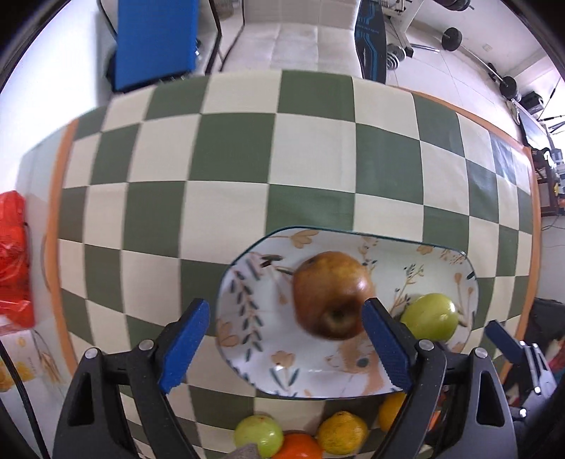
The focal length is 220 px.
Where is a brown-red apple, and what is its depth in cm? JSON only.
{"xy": [332, 294], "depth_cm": 12.5}
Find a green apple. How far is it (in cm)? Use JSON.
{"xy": [428, 316], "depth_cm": 13.9}
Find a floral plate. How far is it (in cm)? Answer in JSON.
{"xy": [254, 339], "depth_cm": 17.7}
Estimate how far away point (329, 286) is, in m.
0.126
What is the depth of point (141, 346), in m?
0.065
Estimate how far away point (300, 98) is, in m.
0.184
